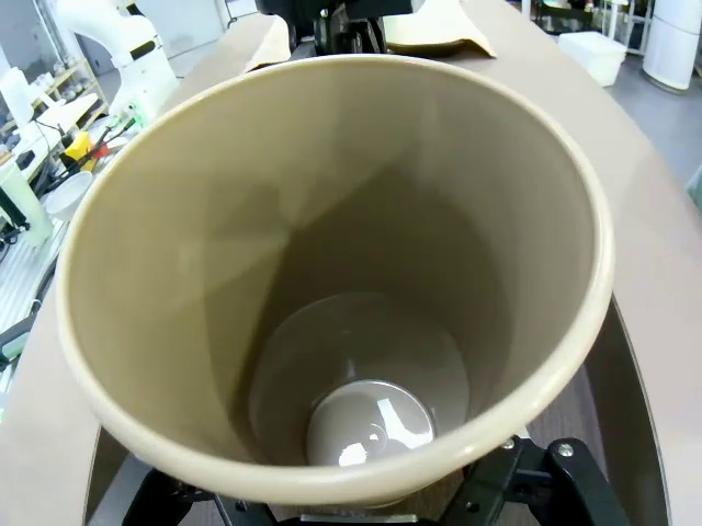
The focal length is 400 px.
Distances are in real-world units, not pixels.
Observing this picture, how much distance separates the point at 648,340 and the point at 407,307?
0.158 metres

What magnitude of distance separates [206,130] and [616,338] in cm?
20.2

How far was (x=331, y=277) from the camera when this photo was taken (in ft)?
0.504

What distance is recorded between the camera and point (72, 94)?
2375 mm

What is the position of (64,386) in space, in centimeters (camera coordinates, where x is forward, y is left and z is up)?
(23.1, 21.7, -8.5)

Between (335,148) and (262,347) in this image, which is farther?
(262,347)

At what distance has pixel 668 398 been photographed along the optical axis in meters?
0.165

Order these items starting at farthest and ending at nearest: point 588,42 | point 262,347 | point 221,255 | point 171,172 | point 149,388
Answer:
point 588,42, point 262,347, point 221,255, point 171,172, point 149,388

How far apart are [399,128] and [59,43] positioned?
13.082 feet

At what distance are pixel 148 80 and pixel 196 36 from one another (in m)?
3.678

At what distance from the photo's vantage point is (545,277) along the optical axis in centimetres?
8.5

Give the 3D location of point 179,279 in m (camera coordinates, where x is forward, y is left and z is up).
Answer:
(0.106, 0.050, -0.002)

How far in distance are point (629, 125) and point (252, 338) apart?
39.9 centimetres

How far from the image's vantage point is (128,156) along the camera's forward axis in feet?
0.285

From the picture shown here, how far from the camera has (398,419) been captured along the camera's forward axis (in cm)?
15.4

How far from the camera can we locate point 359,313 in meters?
0.161

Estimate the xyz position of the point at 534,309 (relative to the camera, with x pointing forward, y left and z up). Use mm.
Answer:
(89, -43, -9)

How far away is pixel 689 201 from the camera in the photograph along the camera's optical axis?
0.247 metres

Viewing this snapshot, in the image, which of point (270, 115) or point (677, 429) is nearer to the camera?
point (270, 115)

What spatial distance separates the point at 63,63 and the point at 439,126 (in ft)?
12.233

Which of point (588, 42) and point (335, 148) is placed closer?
point (335, 148)

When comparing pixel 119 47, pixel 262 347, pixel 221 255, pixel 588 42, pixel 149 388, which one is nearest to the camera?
pixel 149 388

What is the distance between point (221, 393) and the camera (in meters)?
0.120
